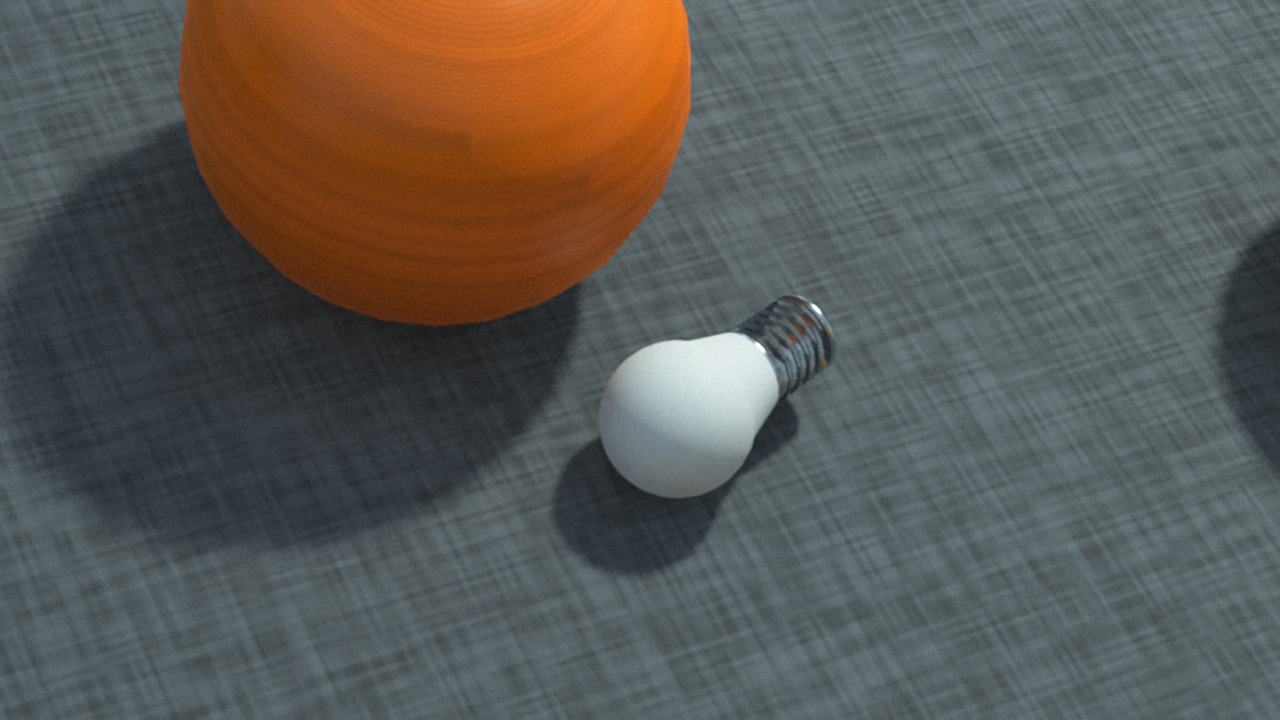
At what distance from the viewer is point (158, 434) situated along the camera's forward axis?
0.469m

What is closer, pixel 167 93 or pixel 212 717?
pixel 212 717

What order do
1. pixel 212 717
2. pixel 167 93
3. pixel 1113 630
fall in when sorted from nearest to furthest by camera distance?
1. pixel 212 717
2. pixel 1113 630
3. pixel 167 93

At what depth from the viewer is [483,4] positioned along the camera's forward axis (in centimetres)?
43.9

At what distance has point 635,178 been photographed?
1.504 feet

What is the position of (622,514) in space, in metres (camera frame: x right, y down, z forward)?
(-0.003, 0.024, 0.475)

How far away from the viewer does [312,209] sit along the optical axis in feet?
1.469

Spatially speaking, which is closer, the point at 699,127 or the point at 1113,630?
the point at 1113,630

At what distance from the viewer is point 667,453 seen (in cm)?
46.2

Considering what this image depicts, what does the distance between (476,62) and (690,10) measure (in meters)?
0.114

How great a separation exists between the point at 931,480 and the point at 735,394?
43 millimetres

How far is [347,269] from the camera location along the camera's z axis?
17.90 inches

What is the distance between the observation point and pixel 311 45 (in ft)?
1.443

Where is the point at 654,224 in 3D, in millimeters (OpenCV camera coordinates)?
(2, -23, 513)

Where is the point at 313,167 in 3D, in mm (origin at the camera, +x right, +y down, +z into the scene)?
(-47, -28, 444)

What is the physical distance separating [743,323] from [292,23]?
0.292ft

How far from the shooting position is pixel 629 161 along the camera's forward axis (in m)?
0.455

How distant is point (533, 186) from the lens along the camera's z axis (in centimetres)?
44.5

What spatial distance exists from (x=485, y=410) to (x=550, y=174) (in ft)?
0.172

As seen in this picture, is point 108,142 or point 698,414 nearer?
point 698,414

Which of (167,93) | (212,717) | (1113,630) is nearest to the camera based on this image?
(212,717)

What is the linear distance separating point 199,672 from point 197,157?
0.262 ft

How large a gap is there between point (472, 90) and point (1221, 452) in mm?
147
